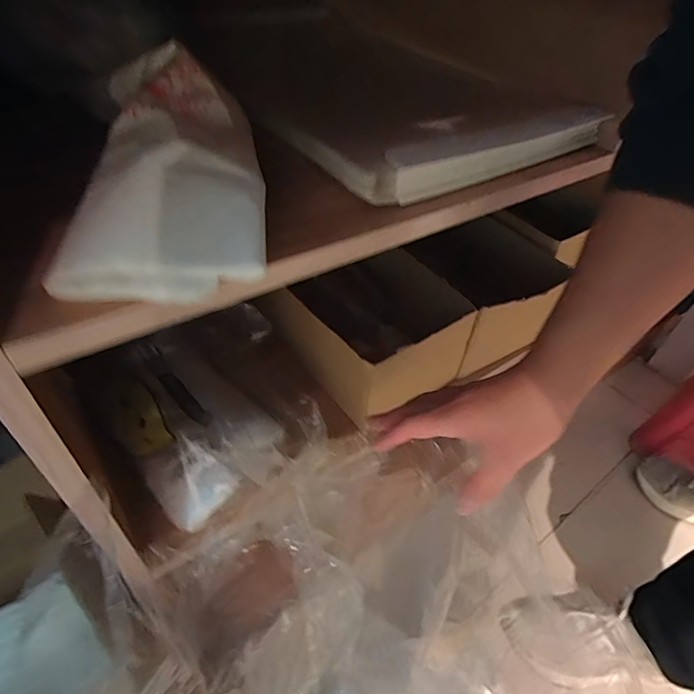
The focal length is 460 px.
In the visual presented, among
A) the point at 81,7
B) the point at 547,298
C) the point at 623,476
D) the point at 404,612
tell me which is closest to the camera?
the point at 81,7

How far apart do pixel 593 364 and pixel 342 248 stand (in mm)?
181

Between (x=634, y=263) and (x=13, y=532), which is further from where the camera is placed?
(x=13, y=532)

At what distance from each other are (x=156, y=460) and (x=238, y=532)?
100 millimetres

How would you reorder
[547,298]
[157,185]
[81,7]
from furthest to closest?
[547,298] → [81,7] → [157,185]

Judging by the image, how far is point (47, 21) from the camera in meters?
0.359

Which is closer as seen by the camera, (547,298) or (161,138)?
(161,138)

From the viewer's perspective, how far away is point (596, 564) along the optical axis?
0.888 meters

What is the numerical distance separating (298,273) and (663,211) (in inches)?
8.74

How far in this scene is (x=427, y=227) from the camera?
1.035ft

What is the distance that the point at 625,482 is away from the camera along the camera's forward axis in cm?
92.2

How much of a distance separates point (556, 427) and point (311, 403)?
231 millimetres

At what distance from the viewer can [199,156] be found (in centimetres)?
25.2

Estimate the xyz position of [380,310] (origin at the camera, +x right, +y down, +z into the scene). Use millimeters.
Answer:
(44, -48, 610)

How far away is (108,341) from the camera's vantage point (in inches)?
8.64

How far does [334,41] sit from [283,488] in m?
0.729

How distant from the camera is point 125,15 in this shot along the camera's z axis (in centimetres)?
40.5

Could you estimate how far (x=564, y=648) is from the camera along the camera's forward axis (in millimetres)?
647

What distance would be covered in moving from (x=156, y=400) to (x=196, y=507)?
108mm

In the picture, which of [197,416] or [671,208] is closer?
[671,208]

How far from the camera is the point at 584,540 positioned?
90.8cm

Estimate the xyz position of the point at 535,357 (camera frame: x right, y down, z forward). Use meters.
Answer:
(0.131, 0.008, 0.319)

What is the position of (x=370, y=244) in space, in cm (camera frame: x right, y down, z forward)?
(1.5, -6.5, 29.0)
